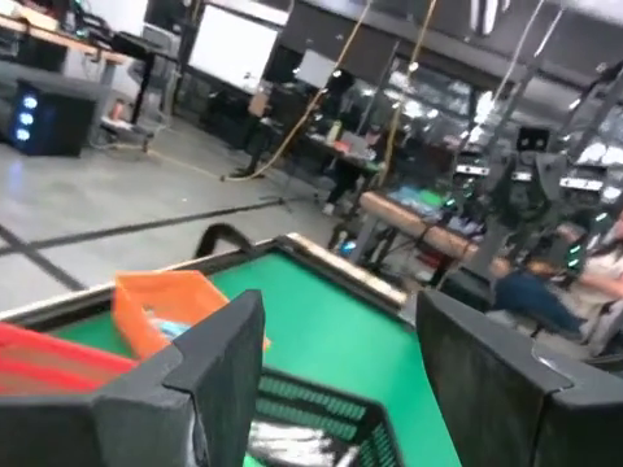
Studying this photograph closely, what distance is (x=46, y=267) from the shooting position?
1.78 metres

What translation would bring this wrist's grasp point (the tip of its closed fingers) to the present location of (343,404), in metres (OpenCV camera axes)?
(0.025, 0.157, 0.325)

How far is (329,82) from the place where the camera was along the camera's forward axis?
4.12 meters

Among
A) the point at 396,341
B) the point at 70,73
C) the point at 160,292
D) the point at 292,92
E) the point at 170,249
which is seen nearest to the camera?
the point at 160,292

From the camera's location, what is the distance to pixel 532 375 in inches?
2.49

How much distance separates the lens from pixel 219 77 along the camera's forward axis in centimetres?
437.7

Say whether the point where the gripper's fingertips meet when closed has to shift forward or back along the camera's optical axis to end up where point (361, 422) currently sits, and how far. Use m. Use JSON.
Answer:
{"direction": "forward", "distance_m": 0.329}

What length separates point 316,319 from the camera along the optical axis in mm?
671

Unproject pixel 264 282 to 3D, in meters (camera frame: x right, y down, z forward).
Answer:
(-0.081, 0.083, 0.716)

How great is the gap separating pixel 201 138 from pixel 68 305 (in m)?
5.17

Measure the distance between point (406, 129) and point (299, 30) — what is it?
4.899 ft

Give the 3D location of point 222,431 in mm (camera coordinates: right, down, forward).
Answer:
(-15, 34, 71)

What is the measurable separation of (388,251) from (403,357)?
2491 mm

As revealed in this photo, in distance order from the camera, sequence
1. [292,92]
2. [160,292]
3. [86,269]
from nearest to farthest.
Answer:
[160,292], [86,269], [292,92]

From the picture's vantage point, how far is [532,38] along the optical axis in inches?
155.35

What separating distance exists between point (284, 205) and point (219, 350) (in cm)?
424.3

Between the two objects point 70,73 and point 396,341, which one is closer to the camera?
point 396,341

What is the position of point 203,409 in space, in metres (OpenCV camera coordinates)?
(-0.016, 0.026, 0.061)

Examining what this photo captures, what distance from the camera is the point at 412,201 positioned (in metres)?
2.33

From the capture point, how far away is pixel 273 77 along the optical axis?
14.098 ft

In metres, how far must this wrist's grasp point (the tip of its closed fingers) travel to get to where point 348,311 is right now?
0.65

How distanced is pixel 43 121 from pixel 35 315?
112.93 inches

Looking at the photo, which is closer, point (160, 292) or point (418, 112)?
point (160, 292)

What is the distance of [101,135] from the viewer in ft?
12.04

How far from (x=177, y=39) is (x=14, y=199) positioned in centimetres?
213.0

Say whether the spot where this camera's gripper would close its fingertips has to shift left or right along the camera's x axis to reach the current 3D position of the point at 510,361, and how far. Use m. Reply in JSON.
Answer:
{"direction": "right", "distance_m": 0.024}

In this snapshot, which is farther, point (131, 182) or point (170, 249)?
point (131, 182)
